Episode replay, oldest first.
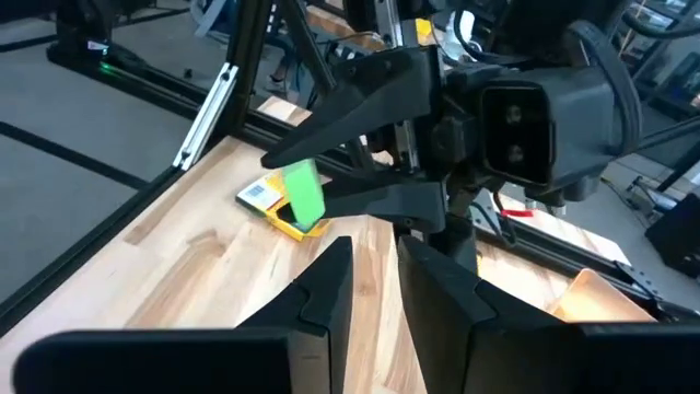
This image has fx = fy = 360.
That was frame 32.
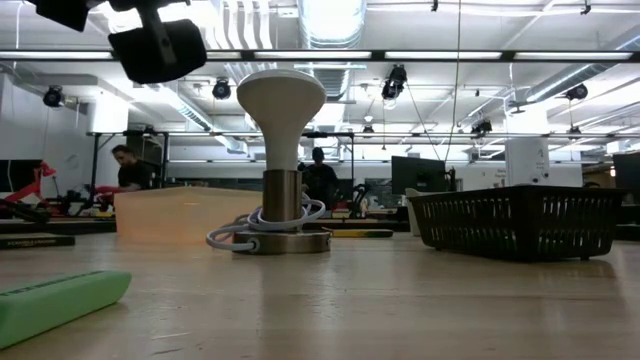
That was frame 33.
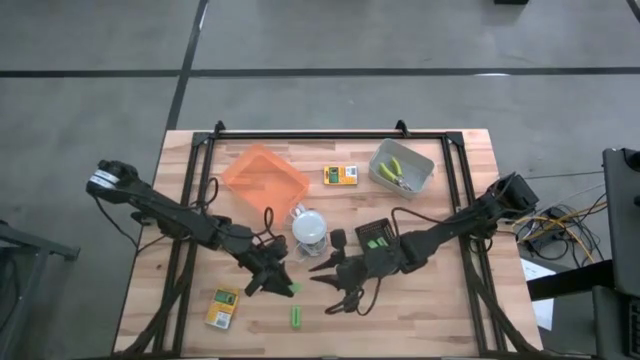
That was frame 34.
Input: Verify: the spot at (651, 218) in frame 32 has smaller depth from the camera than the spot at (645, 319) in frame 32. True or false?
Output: false
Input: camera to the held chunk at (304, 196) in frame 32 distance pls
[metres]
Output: 0.136
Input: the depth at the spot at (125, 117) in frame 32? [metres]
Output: 1.816
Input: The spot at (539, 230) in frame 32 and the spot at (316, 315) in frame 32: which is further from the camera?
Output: spot at (539, 230) in frame 32
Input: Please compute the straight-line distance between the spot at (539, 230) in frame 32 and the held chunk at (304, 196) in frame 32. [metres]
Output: 0.592
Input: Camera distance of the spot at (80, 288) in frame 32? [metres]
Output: 0.290
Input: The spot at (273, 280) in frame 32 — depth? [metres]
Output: 0.364
